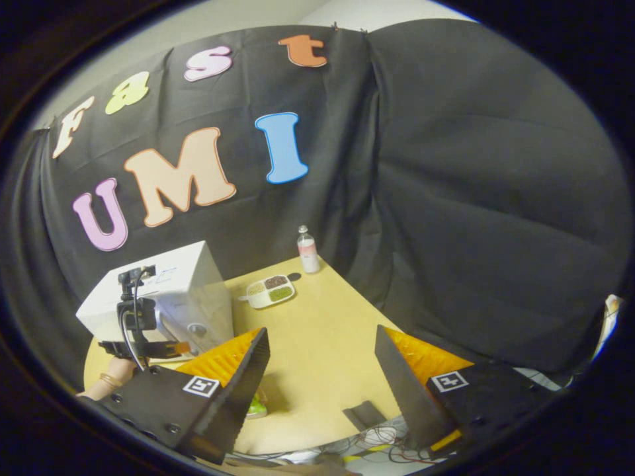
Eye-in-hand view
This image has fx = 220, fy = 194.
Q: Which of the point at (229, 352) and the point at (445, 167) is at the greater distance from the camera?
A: the point at (445, 167)
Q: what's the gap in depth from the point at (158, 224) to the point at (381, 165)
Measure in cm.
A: 28.4 cm
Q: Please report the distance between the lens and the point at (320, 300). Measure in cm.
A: 64.2 cm
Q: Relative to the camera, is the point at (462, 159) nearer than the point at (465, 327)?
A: yes
